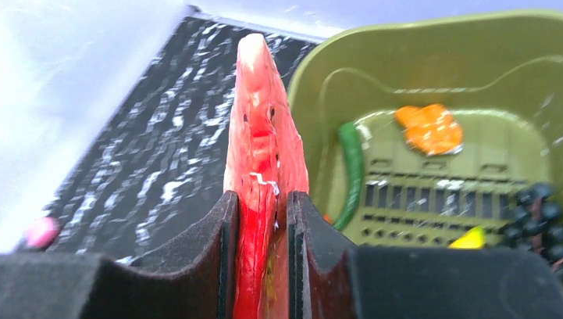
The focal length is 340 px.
The 3D distance between the surface at (425, 32) and the surface at (183, 279) comes to 0.36 m.
The 3D distance between the surface at (509, 118) and the surface at (266, 172) comes to 0.40 m.
The 3D distance between the surface at (443, 242) and the surface at (94, 237) comes to 0.56 m.
From the camera's viewpoint, the closer of the surface at (425, 32) and the surface at (25, 157) is the surface at (425, 32).
In this image, the depth of the surface at (183, 279) is roughly 0.05 m.
From where the picture was taken, the surface at (509, 118) is about 0.40 m away.
